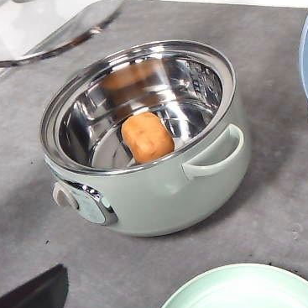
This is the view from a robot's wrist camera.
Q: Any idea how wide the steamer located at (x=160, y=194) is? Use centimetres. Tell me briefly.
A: It measures about 23.0 cm.
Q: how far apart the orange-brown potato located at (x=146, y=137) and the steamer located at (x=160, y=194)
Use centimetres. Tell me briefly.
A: Roughly 9.5 cm in a straight line.
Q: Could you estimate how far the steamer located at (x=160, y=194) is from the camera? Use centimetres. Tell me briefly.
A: 39.7 cm from the camera.
